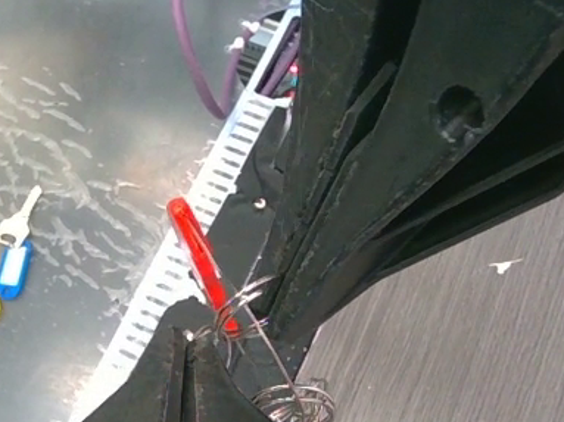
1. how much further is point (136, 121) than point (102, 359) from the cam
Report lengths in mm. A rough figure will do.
73
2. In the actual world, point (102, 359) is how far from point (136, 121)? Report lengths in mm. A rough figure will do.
191
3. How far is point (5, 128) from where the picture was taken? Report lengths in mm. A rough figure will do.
498
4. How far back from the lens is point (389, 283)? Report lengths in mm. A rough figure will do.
464
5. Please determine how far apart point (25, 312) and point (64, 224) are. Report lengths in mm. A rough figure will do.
73
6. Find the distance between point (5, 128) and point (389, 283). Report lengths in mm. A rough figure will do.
324
